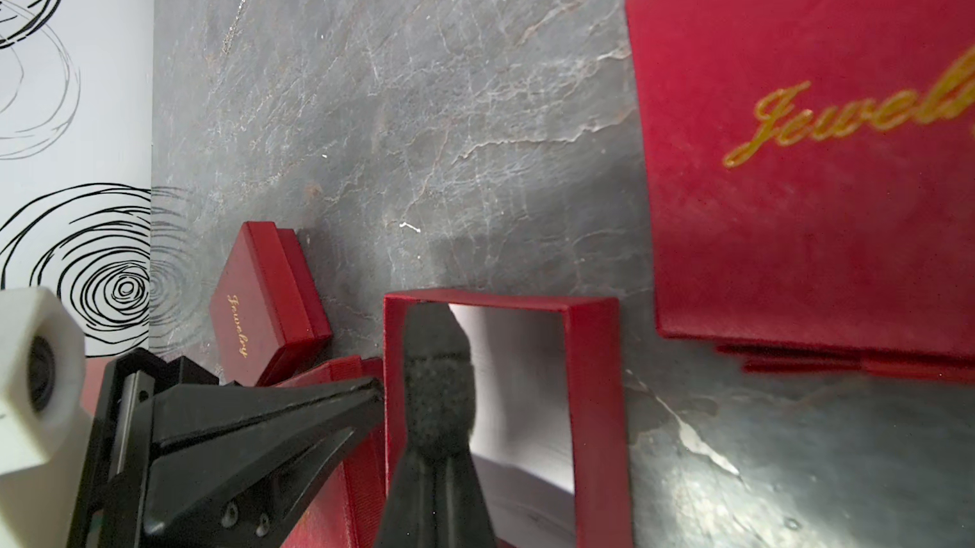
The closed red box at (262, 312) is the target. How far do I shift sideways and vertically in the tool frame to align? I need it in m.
Go 0.099 meters left and 0.067 meters down.
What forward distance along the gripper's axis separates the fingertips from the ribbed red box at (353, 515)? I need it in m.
Approx. 0.044 meters.
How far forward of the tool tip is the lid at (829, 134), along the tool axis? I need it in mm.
20 millimeters or so.
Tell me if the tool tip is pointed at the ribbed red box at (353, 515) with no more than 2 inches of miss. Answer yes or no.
no
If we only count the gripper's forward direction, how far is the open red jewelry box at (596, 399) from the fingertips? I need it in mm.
Around 25 millimeters forward.
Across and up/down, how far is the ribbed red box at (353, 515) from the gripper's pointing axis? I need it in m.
Go 0.033 meters left and 0.093 meters down.
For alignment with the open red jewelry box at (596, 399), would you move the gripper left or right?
Right, as far as I can tell.
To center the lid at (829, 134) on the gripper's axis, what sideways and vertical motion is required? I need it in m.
Shift 0.077 meters right and 0.064 meters up.
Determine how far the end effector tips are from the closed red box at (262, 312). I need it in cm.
approx 17.8 centimeters
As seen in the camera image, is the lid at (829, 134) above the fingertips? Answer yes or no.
Yes.
